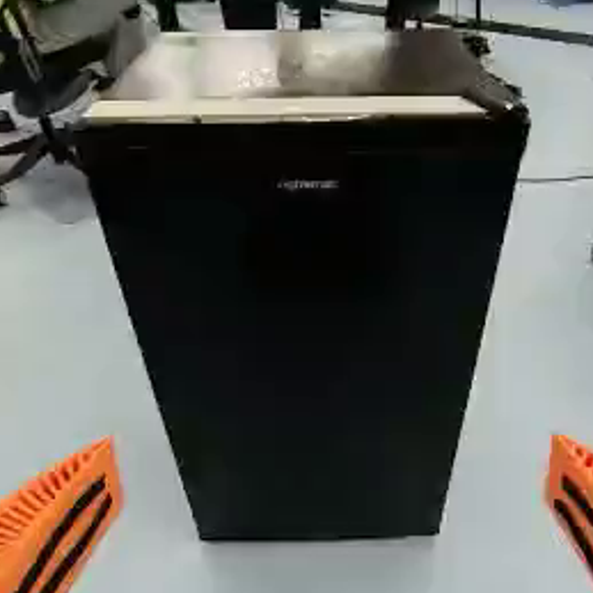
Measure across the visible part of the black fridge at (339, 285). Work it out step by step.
Real span ≈ 45.7 cm
Opposite edges: (120, 285), (493, 285)
Apparent span = 493 − 120 = 373 px
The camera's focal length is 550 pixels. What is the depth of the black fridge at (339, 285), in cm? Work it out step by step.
Depth = focal length × real span / apparent span = 550 × 45.7 / 373 = 67.4 cm
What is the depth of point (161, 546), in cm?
103.6
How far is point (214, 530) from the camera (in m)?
1.01
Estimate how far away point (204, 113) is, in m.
0.57
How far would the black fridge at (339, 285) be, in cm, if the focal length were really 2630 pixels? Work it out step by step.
Depth = focal length × real span / apparent span = 2630 × 45.7 / 373 = 322.2 cm
